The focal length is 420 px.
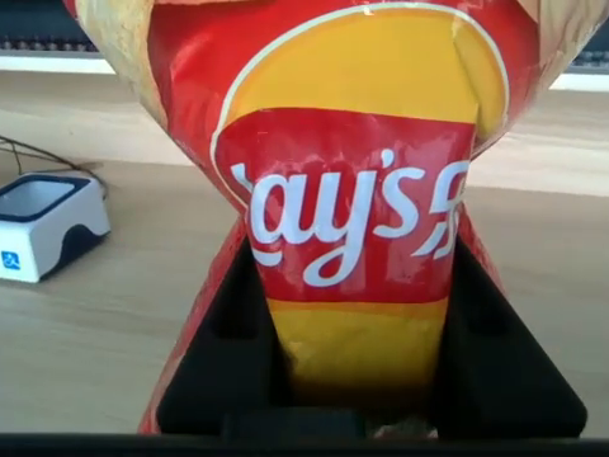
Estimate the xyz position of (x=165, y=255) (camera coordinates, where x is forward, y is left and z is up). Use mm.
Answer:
(421, 139, -27)

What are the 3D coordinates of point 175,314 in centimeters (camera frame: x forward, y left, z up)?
(34.0, 10.4, -6.9)

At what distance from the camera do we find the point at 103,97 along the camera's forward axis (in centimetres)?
69.7

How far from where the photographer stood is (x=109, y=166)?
70.3 cm

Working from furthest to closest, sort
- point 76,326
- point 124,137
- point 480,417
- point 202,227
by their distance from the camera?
point 124,137 > point 202,227 > point 76,326 > point 480,417

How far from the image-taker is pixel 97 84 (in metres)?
0.69

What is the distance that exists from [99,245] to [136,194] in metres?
0.15

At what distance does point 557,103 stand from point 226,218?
1.418 feet

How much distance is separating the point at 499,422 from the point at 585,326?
0.32 metres

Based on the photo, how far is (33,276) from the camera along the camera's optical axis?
0.39 meters

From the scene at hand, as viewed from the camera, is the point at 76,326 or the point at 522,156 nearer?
the point at 76,326

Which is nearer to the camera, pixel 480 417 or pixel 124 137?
pixel 480 417

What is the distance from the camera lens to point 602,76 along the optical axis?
0.47 metres

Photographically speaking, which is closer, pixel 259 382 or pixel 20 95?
pixel 259 382

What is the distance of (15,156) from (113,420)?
2.224 feet

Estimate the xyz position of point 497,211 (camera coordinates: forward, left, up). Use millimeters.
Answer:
(485, -229, 20)

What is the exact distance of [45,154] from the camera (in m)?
0.75

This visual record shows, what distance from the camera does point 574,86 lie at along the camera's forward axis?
48.1cm

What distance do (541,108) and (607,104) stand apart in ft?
0.24

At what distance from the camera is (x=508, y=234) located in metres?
0.43

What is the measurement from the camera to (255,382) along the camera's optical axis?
69 millimetres

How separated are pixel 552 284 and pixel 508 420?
35.2 cm

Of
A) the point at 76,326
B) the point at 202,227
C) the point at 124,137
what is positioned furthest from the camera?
the point at 124,137
